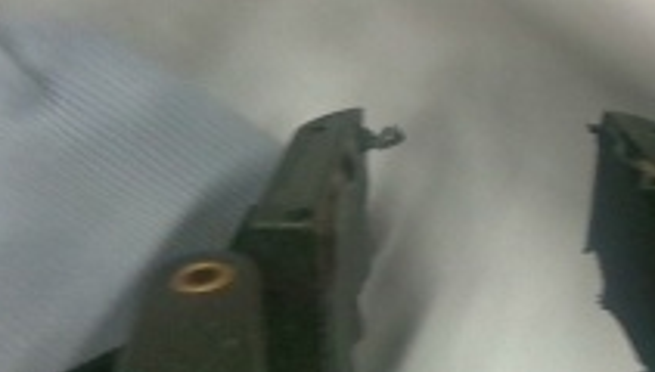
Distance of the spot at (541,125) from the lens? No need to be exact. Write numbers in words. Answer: one hundred seventy-four millimetres
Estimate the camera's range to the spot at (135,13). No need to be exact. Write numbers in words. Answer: one hundred sixty-four millimetres
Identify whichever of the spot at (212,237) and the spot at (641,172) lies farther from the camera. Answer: the spot at (212,237)
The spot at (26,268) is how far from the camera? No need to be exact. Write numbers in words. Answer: one hundred twenty-nine millimetres
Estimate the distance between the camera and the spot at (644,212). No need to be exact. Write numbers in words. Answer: eighty-four millimetres
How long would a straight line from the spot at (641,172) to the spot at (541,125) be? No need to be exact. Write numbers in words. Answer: ninety millimetres
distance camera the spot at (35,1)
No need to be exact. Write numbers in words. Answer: one hundred sixty-one millimetres
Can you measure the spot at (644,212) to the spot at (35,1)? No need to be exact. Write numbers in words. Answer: one hundred thirty-nine millimetres
